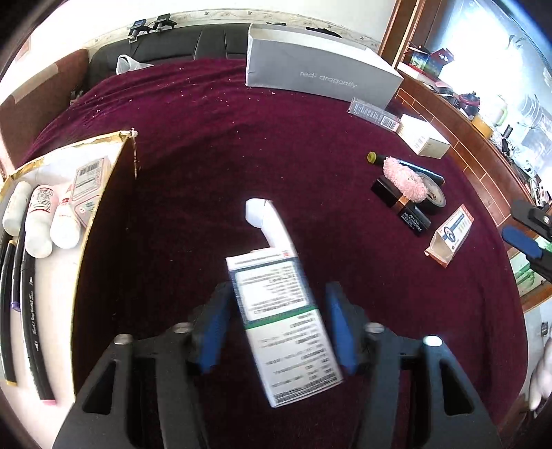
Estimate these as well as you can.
Work out whether the spot at pixel 334,173 or the spot at pixel 130,300 is the more distant one.
1. the spot at pixel 334,173 2. the spot at pixel 130,300
1
What's the camera depth reading for the spot at pixel 316,272?
1. 30.4 cm 2. 6.8 cm 3. 14.3 cm
3
Estimate how far from the lens the spot at pixel 263,177 is.
1. 10.2 cm 2. 60.3 cm 3. 33.3 cm 4. 18.4 cm
4
Please report the distance between the lens and the spot at pixel 151,130.
1. 20.2 cm 2. 44.1 cm 3. 96.0 cm 4. 208.9 cm
1
Find the depth of the spot at pixel 153,251.
1. 26.3 cm 2. 12.9 cm
2
